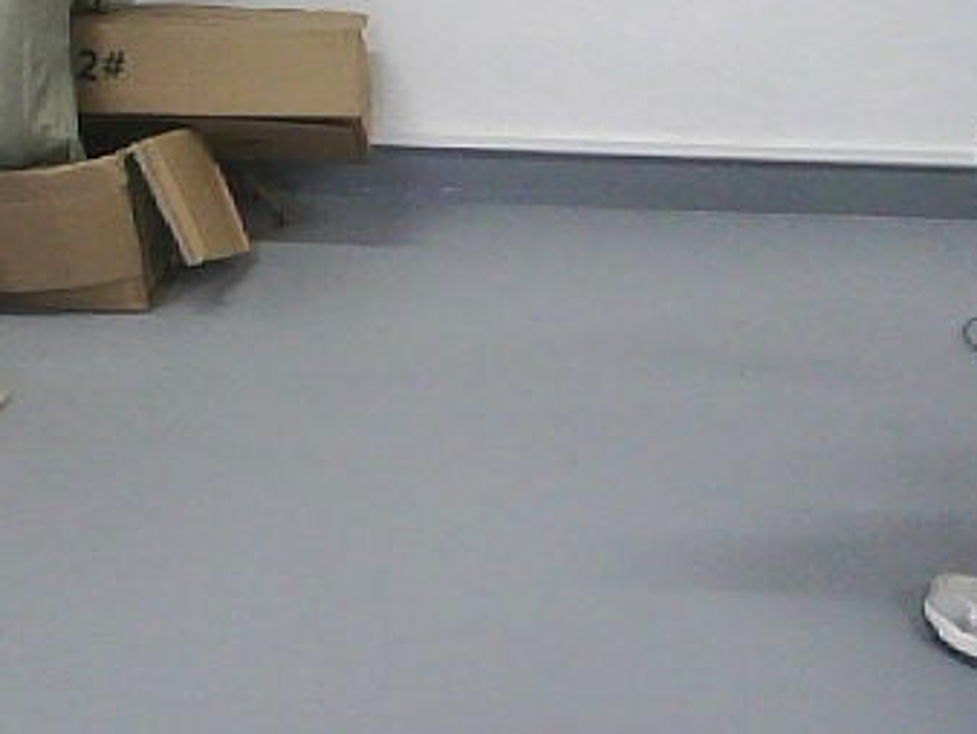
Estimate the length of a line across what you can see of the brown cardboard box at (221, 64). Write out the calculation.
Actual span ≈ 24.2 cm
Endpoints: (219, 154), (223, 10)
Span in the image = √((223 − 219)² + (154 − 10)²) = 144 px
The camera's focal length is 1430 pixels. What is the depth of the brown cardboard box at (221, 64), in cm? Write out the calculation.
Distance from the camera = focal length × actual span / span in the image = 1430 × 24.2 / 144 = 240.3 cm
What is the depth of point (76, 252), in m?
2.258
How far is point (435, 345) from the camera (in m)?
2.266
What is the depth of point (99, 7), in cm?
251.7
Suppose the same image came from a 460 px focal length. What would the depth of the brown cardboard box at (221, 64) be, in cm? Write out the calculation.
Distance from the camera = focal length × actual span / span in the image = 460 × 24.2 / 144 = 77.3 cm
